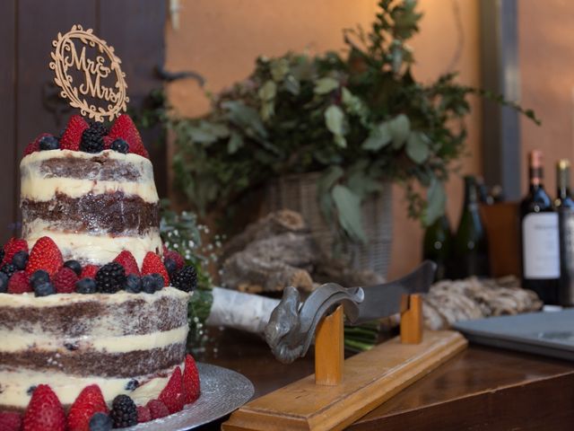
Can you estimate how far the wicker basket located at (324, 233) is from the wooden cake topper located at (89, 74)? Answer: 2.6 ft
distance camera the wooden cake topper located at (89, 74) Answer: 4.8 ft
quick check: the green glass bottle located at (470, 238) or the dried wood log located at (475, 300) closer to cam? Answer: The dried wood log
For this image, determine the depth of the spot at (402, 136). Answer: 6.9 ft
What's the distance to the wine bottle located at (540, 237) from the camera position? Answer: 7.1 ft
